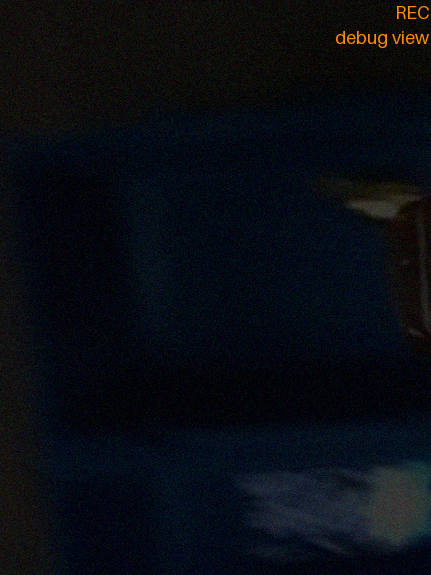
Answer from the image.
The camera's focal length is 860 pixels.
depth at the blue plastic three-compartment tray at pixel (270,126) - 237 millimeters
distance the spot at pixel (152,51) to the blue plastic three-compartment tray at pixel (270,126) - 111 millimeters
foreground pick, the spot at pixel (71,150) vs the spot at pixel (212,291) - The spot at pixel (71,150)
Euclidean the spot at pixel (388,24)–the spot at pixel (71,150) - 130 millimeters
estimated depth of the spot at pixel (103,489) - 287 millimeters
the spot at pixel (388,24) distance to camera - 306 millimeters
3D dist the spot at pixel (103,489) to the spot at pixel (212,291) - 85 millimeters
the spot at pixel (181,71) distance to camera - 327 millimeters
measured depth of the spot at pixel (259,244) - 321 millimeters
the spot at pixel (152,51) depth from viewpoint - 329 millimeters
